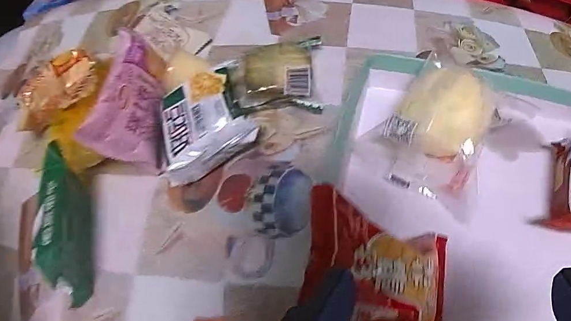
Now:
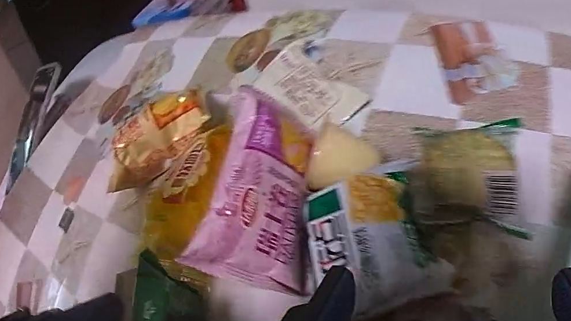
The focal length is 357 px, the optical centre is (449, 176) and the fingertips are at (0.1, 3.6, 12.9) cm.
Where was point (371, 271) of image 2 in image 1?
[201, 128]
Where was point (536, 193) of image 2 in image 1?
[332, 85]
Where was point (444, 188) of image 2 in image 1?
[257, 80]
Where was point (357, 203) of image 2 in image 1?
[195, 91]
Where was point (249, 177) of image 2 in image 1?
[124, 79]
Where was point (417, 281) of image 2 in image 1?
[230, 129]
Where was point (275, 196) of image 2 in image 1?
[141, 92]
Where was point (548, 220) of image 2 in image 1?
[340, 101]
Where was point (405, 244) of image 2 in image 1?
[223, 106]
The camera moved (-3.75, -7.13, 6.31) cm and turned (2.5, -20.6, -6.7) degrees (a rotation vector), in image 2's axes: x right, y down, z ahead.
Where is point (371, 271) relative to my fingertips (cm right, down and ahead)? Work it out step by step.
In image 1: (201, 128)
Lens distortion: too large to triangulate
Depth by eye ≈ 14.2 cm
Right of the camera ≈ -3.3 cm
Down from the camera ≈ 3.9 cm
From the fingertips = (right, down, depth) − fingertips = (-3.3, 3.9, 14.2) − (0.1, 3.6, 12.9) = (-3.4, 0.3, 1.3) cm
Between the fingers? maybe
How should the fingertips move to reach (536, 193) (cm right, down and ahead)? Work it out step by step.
In image 1: (332, 85)
Lens distortion: too large to triangulate
Depth by eye ≈ 20.6 cm
Right of the camera = (x − centre x) × depth / focal length = (536 − 449) × 20.6 / 357 = 5.0 cm
Down from the camera = (y − centre y) × depth / focal length = (193 − 176) × 20.6 / 357 = 1.0 cm
From the fingertips = (right, down, depth) − fingertips = (5.0, 1.0, 20.6) − (0.1, 3.6, 12.9) = (4.9, -2.6, 7.7) cm
Between the fingers? no
